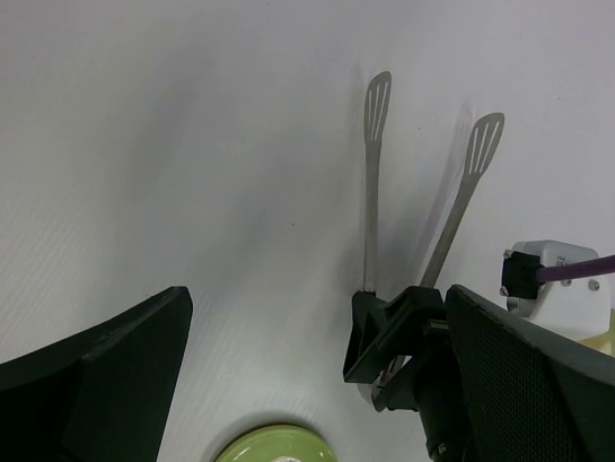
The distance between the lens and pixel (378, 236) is 0.377 meters.
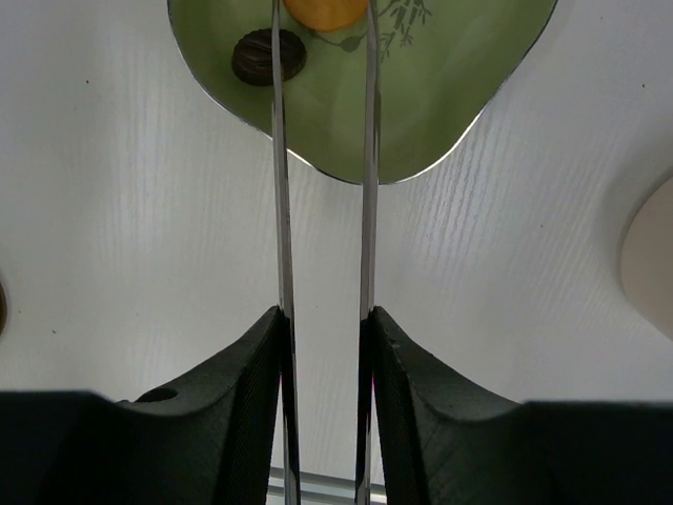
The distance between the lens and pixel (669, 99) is 0.209 meters.
